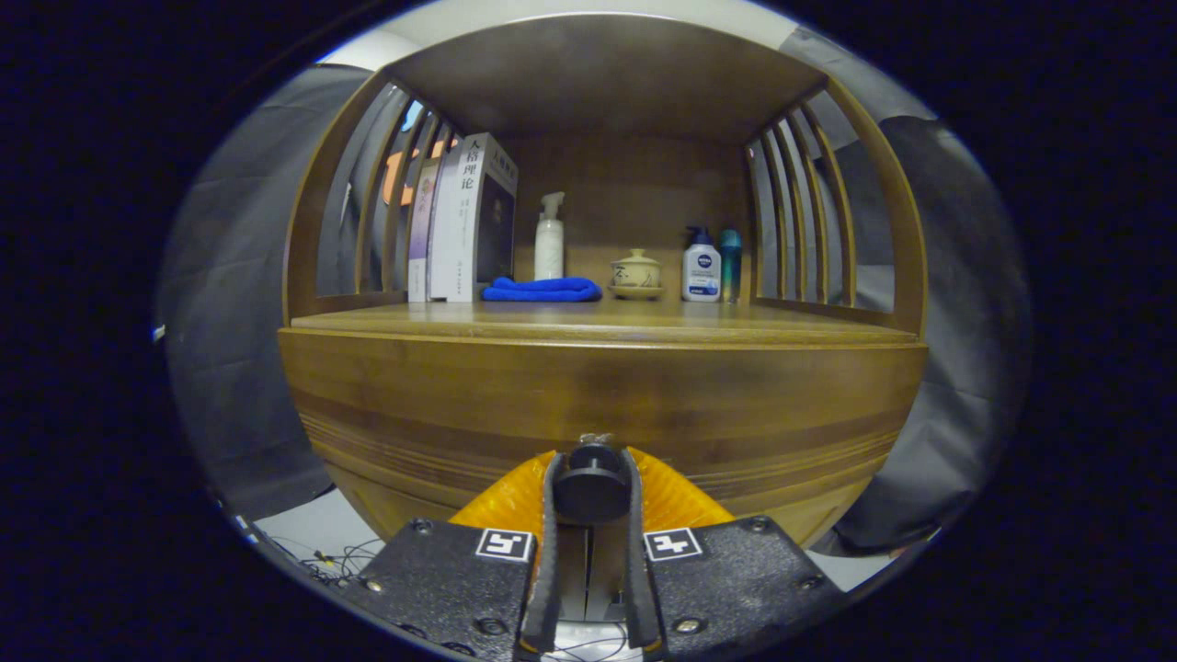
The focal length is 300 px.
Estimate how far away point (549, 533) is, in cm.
6.9
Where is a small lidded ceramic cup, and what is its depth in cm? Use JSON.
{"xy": [636, 274], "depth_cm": 39.9}
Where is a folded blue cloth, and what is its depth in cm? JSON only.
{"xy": [542, 290], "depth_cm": 34.1}
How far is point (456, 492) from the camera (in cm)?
14.9
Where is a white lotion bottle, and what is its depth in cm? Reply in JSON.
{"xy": [701, 267], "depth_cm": 43.5}
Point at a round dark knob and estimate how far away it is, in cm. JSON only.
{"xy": [590, 480], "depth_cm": 10.2}
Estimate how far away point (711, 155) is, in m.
0.419
